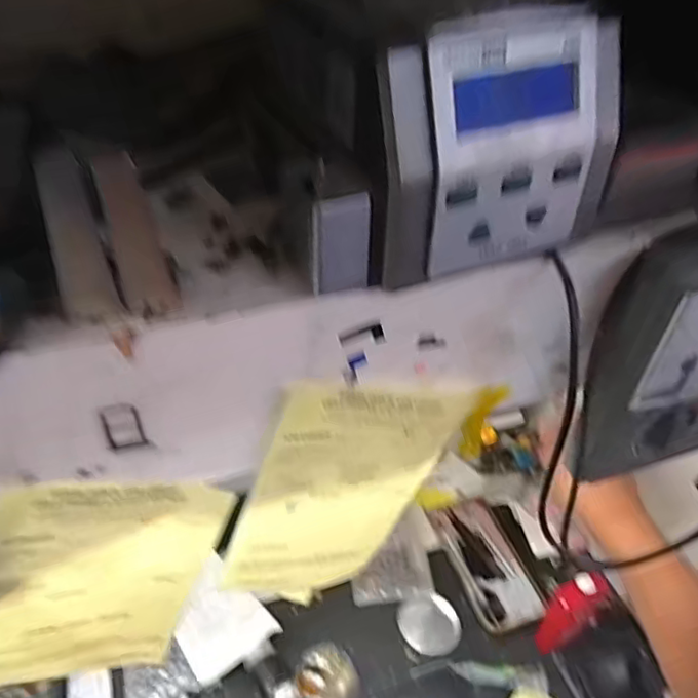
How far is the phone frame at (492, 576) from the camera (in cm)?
73.5
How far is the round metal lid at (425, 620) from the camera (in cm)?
68.1
